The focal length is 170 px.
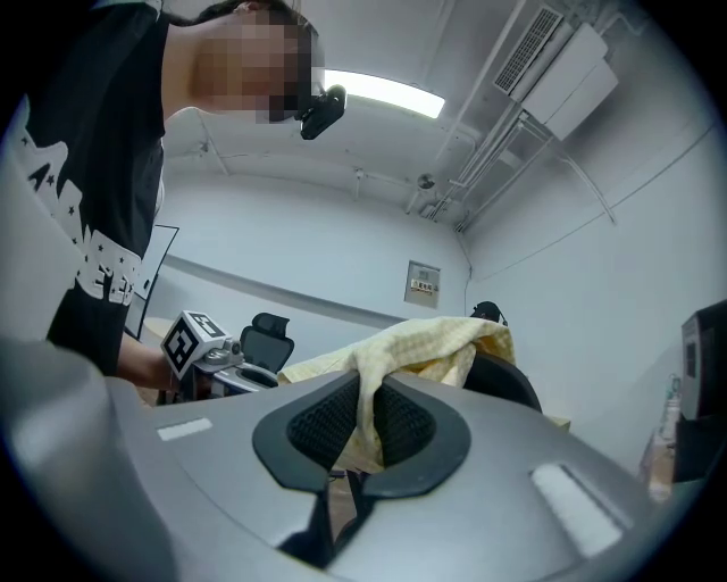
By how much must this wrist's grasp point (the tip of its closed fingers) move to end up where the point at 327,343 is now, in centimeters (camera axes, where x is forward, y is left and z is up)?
(179.5, 42.2, -60.1)

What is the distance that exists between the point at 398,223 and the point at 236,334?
8.546ft

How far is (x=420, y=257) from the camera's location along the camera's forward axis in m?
2.244

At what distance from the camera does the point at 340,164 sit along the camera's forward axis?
195.4 cm

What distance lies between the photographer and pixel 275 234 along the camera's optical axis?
2093mm

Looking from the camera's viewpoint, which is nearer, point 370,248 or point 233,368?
point 233,368

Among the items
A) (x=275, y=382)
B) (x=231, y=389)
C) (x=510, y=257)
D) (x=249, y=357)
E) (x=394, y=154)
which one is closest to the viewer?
(x=231, y=389)

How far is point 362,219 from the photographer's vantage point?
7.548ft

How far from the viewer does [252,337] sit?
1.323 metres

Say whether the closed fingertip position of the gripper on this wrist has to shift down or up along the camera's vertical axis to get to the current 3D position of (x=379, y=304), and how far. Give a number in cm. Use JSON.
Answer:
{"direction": "down", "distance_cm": 14.7}

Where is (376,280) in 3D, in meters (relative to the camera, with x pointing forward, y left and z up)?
(2.081, -0.142, 0.084)

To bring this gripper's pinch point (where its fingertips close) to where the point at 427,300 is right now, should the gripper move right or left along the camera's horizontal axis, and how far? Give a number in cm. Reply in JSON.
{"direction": "right", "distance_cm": 79.7}

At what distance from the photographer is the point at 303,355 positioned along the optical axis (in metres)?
1.835

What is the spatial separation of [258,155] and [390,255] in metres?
2.399

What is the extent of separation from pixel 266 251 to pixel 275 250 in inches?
4.97

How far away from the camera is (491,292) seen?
5.938ft

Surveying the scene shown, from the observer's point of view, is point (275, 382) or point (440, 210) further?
point (440, 210)

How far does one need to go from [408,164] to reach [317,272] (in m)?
1.854

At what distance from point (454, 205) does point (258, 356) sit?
292.0cm

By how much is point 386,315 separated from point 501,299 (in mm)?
1344

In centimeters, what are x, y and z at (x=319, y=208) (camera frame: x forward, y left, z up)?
(227.3, 64.1, 111.5)

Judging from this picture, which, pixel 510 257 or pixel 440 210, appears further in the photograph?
pixel 440 210

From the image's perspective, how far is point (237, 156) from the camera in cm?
190.4

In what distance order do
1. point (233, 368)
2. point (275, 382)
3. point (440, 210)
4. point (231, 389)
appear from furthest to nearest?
point (440, 210)
point (275, 382)
point (233, 368)
point (231, 389)

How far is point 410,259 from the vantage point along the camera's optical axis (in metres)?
2.214

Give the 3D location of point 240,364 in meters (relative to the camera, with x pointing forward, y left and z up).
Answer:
(0.205, 0.181, -0.112)

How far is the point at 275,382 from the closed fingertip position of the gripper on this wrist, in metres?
0.182
